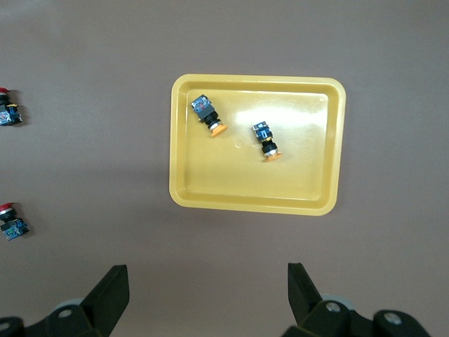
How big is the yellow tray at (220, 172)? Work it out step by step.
Physical size ~ 33.1 cm
Edges: (170, 140), (340, 147)
Size in the image = sqrt((340 - 170)**2 + (147 - 140)**2) = 170 px
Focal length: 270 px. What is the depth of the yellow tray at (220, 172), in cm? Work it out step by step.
Depth = focal length * physical size / size in the image = 270 * 33.1 / 170 = 52.6 cm
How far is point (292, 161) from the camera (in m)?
0.550
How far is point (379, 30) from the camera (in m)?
0.505
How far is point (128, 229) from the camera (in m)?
0.601
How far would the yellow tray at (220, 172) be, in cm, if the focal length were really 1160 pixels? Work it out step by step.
Depth = focal length * physical size / size in the image = 1160 * 33.1 / 170 = 225.9 cm
